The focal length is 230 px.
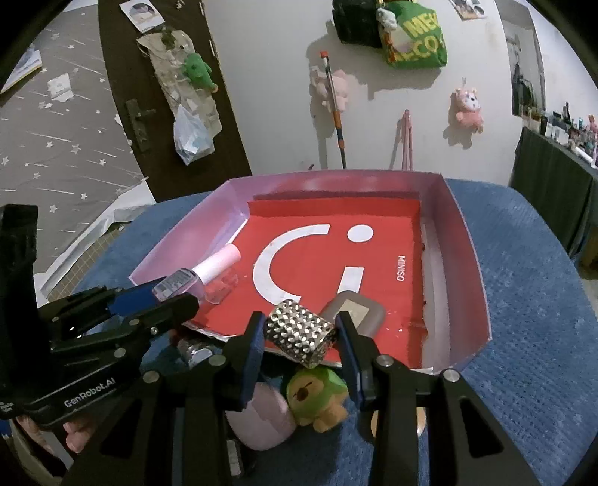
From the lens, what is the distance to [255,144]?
4.581 ft

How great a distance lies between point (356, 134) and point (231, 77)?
876 mm

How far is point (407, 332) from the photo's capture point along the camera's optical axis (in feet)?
0.56

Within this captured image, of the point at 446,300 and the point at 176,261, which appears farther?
the point at 176,261

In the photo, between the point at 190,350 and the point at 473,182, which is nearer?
the point at 190,350

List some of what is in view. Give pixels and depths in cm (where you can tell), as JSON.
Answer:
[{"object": "short silver cylinder", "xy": [299, 333], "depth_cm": 10.2}, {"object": "grey rounded case", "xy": [358, 313], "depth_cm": 17.7}, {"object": "blue textured cushion", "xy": [523, 262]}]

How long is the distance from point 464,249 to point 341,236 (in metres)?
0.15

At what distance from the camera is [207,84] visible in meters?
0.88

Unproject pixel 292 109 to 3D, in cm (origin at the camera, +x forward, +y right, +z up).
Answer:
(115.3, -4.3, 89.5)

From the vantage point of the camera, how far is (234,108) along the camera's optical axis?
48.21 inches

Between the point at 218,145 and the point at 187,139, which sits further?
the point at 218,145

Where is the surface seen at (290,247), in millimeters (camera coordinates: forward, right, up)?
(290, -11, 16)

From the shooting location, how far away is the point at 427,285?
19.9cm

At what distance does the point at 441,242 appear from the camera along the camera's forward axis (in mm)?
220

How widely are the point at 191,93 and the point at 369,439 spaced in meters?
1.36

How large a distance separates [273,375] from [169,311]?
0.10 meters

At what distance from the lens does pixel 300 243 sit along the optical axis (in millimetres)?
292

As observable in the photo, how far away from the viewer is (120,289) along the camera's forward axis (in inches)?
5.37
